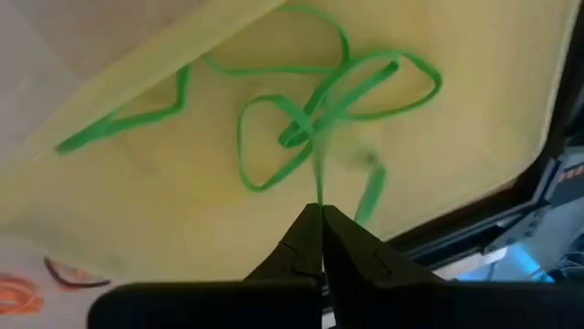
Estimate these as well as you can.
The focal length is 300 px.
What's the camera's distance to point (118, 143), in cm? Approximately 15.2 centimetres.
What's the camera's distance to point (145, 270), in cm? Approximately 22.6 centimetres.
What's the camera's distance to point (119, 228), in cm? Approximately 19.2 centimetres.
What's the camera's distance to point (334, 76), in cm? Approximately 15.6 centimetres.
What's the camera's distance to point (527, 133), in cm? Approximately 22.6 centimetres.
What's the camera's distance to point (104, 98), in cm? Approximately 13.6 centimetres.
